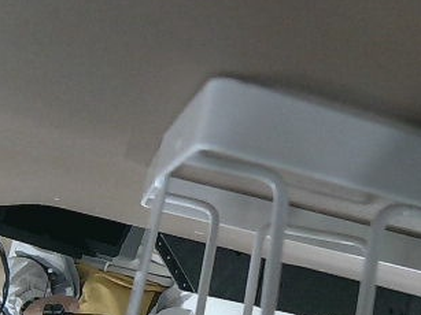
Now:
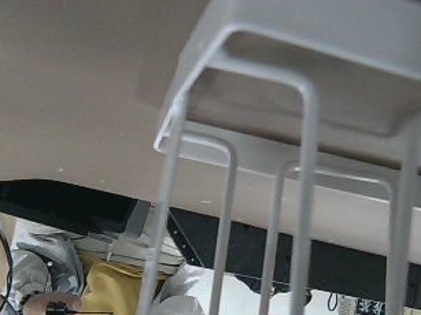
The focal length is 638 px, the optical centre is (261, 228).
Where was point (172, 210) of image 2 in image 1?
[164, 235]
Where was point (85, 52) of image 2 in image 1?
[76, 124]
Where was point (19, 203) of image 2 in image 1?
[16, 226]
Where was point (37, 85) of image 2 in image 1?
[32, 141]
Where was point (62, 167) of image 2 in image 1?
[58, 198]
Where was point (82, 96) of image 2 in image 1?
[75, 152]
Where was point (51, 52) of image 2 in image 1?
[44, 121]
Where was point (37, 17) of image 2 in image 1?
[30, 98]
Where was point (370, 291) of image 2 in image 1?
out of view
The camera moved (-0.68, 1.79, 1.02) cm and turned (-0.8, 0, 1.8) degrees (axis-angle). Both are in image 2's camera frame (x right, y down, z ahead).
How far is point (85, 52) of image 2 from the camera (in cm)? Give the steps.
Match in image 1: (76, 124)
Lens distortion: small
Corrected for the turn = (76, 124) rotated by (0.8, 0, -1.8) degrees = (72, 121)
Parallax in y = 121 - 52 = 69 px
Pixels from centre = 121 - 228 = -107 px
Depth = (focal length × move down - pixels from centre × move ahead) / parallax = (638 × 1.79 - (-107) × 1.02) / 69 = (1142.02 - (-109.14)) / 69 = 1251.16 / 69 = 18.1 cm
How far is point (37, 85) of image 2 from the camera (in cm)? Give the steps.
Match in image 1: (32, 141)
Lens distortion: small
Corrected for the turn = (32, 141) rotated by (0.8, 0, -1.8) degrees = (29, 139)
Parallax in y = 139 - 85 = 54 px
Pixels from centre = 139 - 228 = -89 px
Depth = (focal length × move down - pixels from centre × move ahead) / parallax = (638 × 1.79 - (-89) × 1.02) / 54 = (1142.02 - (-90.78)) / 54 = 1232.8 / 54 = 22.8 cm
